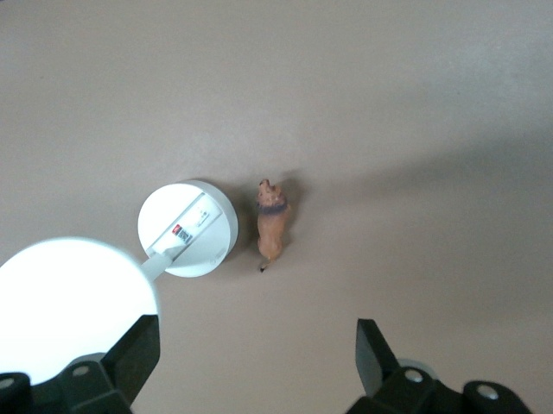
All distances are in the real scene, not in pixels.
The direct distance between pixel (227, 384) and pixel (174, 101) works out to 0.40 m.
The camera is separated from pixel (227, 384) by 0.49 m.
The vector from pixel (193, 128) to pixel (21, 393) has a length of 0.35 m.
